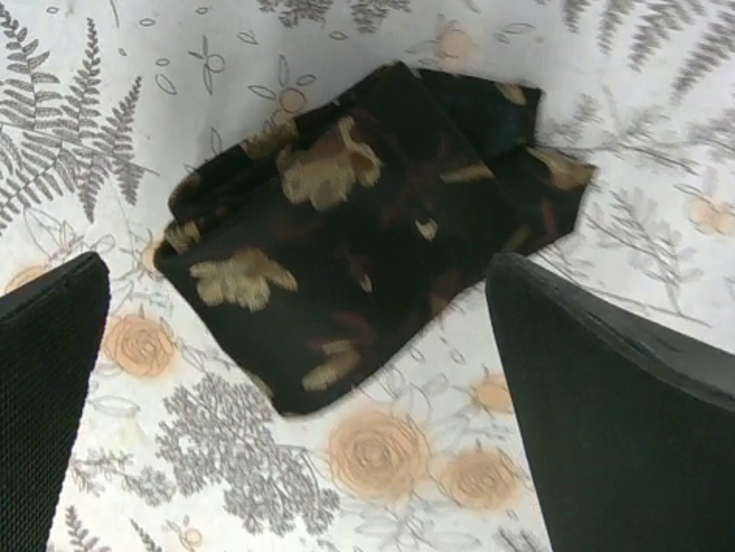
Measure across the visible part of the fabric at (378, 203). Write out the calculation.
Physical span ~ 13.5 cm
Endpoints: (210, 326), (535, 89)
Span in pixels = sqrt((535 - 210)**2 + (326 - 89)**2) = 402 px
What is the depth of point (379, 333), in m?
0.199
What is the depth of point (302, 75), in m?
0.244
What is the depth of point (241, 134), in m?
0.251
